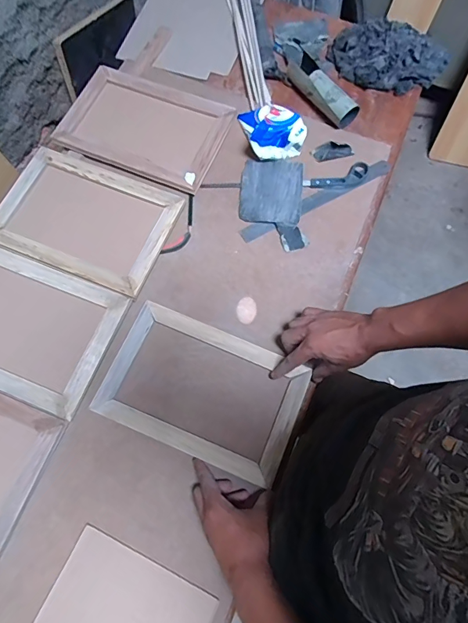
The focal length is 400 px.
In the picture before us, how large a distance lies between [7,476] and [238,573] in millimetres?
352

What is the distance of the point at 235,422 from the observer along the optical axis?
614mm

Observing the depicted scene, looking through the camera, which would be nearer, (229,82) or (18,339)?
(18,339)

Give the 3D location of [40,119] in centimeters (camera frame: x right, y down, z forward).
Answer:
(-53.5, -53.2, 109.8)

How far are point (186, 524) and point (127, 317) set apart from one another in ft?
1.06

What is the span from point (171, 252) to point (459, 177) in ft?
4.83

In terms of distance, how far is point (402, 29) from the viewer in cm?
85.7

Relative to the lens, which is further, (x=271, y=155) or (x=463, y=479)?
(x=271, y=155)

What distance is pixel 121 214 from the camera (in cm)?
74.7

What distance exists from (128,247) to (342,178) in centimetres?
42.6

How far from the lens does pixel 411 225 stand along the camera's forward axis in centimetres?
158.8

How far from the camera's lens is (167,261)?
69.3cm

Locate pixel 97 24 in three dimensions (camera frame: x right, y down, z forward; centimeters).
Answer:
(-38.7, -81.4, 112.5)

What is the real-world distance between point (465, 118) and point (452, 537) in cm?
180.5

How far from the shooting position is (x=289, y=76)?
82.4 cm

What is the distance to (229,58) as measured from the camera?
3.510 feet

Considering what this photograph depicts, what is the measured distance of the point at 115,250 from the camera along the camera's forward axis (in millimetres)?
742

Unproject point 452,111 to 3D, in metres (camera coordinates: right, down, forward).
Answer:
(0.862, -0.793, 1.573)

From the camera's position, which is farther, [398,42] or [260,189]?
[398,42]

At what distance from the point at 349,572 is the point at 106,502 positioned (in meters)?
0.38

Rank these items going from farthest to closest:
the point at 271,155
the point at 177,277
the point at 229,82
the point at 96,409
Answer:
the point at 229,82 → the point at 271,155 → the point at 177,277 → the point at 96,409

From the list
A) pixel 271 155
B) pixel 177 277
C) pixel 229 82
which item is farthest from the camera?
pixel 229 82

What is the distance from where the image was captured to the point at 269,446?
23.56 inches
